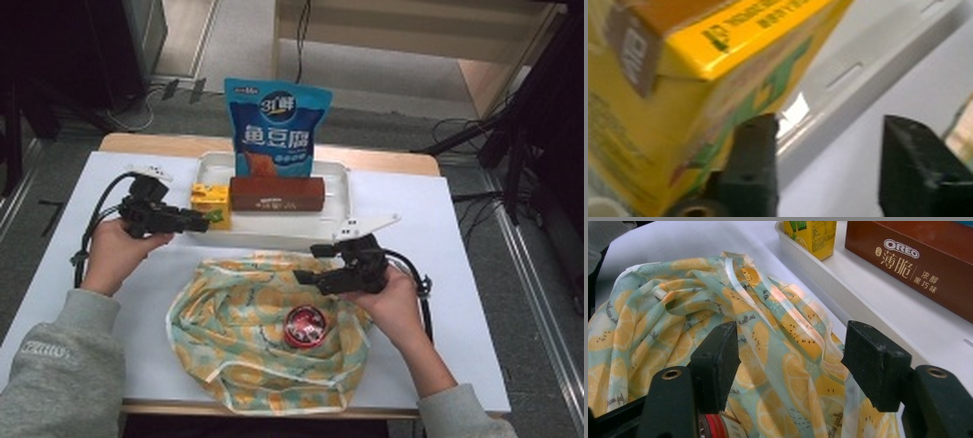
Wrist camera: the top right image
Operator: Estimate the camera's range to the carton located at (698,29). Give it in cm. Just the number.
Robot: 8.2
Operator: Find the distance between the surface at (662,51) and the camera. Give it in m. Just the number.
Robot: 0.081
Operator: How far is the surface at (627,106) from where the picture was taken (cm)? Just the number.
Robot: 10.1
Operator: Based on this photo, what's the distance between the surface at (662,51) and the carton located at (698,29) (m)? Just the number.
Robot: 0.008
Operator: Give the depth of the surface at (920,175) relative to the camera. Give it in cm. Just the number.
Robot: 7.8
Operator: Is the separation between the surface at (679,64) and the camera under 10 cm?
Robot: yes
